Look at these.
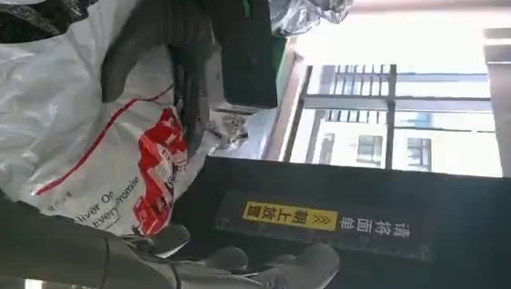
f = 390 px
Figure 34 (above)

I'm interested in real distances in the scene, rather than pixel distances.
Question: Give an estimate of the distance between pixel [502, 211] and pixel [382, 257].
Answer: ~95 mm

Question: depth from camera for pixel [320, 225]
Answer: ~326 mm

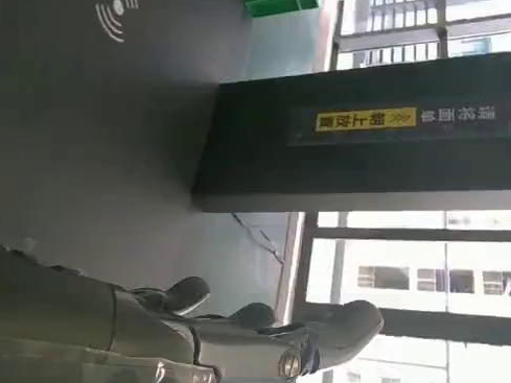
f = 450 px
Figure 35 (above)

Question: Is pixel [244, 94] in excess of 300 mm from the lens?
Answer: Yes

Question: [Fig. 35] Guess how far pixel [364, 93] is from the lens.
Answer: ~382 mm

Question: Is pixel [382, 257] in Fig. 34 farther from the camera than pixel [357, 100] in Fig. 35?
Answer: No

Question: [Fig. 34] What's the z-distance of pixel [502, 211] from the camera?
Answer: ~301 mm

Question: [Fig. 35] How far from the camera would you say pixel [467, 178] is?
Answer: ~313 mm

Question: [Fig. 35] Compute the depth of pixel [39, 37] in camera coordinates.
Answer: ~250 mm

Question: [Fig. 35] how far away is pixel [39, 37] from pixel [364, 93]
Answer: ~249 mm

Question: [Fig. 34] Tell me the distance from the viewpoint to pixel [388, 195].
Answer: ~331 mm

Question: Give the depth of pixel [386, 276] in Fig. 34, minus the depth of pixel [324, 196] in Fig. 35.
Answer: -65 mm

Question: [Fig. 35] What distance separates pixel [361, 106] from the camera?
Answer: ~376 mm

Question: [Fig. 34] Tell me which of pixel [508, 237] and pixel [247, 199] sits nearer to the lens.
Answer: Pixel [508, 237]

